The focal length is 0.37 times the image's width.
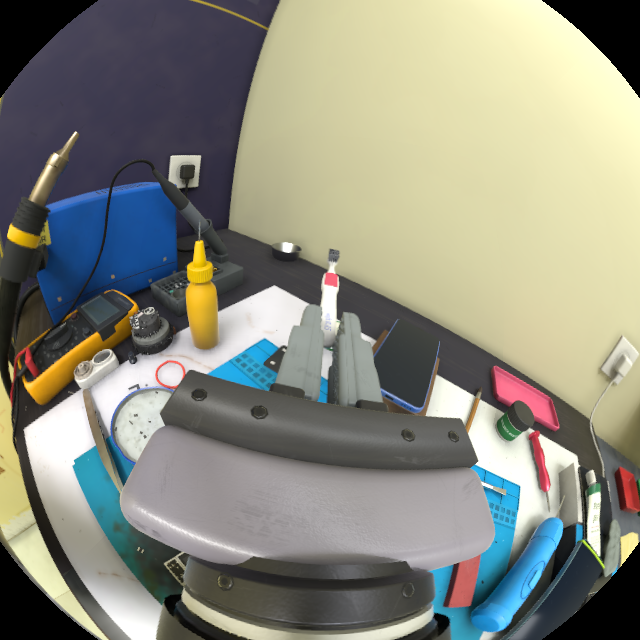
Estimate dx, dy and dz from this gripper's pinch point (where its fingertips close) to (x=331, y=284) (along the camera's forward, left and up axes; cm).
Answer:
(6.3, -0.5, 3.8)

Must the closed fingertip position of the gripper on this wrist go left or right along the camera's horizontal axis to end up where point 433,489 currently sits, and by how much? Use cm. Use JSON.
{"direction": "right", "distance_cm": 2.4}

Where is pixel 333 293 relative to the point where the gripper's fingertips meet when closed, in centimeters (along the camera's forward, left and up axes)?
(5.1, -0.7, 2.8)

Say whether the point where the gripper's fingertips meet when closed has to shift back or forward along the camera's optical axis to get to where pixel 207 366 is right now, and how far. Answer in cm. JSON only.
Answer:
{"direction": "forward", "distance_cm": 6.6}

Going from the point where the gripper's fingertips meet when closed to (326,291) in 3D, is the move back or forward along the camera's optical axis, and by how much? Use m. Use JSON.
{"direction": "forward", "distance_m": 0.051}

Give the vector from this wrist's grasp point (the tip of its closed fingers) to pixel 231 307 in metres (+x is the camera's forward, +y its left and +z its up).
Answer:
(0.157, 0.128, 0.022)

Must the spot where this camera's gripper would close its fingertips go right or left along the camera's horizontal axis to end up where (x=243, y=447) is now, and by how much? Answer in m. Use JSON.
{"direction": "left", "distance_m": 0.024}

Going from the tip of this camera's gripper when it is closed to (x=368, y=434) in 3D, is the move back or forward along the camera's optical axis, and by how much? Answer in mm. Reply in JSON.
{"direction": "back", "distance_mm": 95}

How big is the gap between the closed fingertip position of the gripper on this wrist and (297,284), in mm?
267

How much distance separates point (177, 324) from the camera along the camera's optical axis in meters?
0.259

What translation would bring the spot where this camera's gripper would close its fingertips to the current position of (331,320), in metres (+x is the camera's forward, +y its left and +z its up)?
(0.015, -0.003, 0.005)

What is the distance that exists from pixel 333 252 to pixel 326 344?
0.557ft

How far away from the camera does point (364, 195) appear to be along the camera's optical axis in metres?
0.393

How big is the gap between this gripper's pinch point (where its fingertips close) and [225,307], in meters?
0.209

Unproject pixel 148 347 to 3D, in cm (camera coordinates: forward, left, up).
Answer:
(20.1, 18.2, -2.9)

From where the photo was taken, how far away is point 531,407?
24.8 centimetres

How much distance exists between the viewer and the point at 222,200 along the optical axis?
56.6 cm

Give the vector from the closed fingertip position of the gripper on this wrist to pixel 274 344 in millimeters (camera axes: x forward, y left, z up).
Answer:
(110, 57, -23)
